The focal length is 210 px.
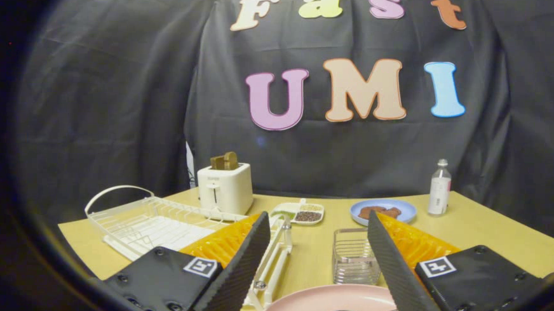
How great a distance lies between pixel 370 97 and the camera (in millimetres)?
848

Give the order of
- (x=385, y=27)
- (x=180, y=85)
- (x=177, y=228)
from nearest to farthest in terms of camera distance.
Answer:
(x=177, y=228), (x=385, y=27), (x=180, y=85)

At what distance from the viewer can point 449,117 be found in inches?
28.91

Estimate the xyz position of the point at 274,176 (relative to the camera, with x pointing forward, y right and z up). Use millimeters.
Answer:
(1022, -17, -116)

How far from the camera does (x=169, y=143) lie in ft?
3.23

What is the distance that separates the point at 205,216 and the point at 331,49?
0.96 m

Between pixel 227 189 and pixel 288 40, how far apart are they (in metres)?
0.85

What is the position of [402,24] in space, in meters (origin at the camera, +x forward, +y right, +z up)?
(0.735, 0.622, 0.802)

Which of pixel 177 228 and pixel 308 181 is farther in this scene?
pixel 308 181

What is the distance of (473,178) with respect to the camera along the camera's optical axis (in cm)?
69.4

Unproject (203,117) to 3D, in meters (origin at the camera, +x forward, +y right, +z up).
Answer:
(1.037, -0.396, 0.218)

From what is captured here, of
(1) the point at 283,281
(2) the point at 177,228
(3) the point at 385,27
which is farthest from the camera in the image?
(3) the point at 385,27

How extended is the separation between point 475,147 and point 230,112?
127.9cm

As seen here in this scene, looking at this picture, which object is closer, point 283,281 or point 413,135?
point 283,281

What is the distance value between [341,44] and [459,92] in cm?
68.3

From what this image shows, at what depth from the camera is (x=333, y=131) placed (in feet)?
3.01

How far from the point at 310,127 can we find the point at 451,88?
2.529ft

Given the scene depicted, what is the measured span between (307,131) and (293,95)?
20.7 cm

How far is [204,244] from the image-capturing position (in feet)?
0.33

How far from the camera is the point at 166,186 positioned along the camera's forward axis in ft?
3.18

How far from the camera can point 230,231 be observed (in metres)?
0.12

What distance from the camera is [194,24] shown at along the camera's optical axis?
0.96 m

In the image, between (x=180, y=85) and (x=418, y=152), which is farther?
(x=180, y=85)
